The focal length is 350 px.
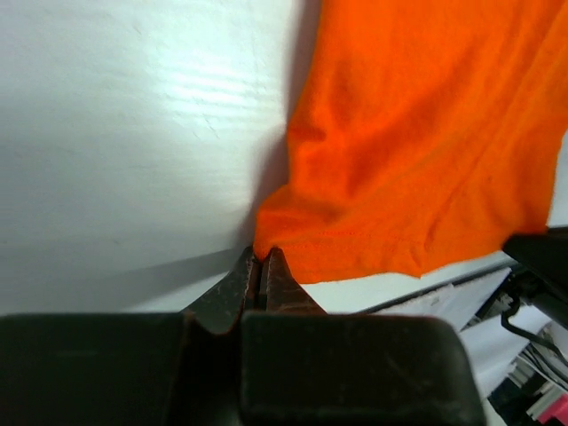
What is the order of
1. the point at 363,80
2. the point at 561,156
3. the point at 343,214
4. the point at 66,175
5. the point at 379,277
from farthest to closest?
the point at 561,156 → the point at 379,277 → the point at 343,214 → the point at 363,80 → the point at 66,175

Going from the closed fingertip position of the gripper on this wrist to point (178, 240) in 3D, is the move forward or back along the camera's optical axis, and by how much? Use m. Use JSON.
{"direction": "back", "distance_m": 0.022}

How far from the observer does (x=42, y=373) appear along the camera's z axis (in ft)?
0.102

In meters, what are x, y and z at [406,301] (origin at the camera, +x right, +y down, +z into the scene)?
(0.097, 0.064, 0.261)

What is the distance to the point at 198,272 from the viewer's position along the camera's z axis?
14.0cm

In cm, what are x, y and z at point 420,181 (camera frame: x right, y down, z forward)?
(7.0, -1.7, 17.1)

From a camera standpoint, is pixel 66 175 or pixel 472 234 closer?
pixel 66 175

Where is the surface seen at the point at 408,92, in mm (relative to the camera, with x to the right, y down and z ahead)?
(51, -48, 136)

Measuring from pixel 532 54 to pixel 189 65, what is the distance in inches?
6.16

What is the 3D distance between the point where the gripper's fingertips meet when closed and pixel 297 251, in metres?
0.017

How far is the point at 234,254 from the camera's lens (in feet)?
0.476

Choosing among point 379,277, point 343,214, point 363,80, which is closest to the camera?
point 363,80

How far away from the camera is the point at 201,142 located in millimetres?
111

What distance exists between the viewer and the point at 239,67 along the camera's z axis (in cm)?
10.3

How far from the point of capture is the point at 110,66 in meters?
0.087

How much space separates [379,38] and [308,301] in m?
0.090

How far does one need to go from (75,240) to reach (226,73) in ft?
0.228

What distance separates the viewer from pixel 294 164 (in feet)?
0.416

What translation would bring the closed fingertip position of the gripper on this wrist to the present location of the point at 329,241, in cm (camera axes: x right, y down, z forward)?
(3.0, -0.5, 1.5)

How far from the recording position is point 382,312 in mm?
240

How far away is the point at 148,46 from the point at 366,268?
146 mm

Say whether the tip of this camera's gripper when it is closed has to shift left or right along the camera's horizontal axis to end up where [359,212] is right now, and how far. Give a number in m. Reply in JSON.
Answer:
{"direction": "right", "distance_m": 0.043}

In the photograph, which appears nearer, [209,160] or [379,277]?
[209,160]

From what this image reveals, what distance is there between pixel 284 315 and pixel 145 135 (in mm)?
84

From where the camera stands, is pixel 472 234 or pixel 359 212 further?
pixel 472 234

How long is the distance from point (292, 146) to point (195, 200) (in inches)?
1.54

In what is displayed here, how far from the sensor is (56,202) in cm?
9.9
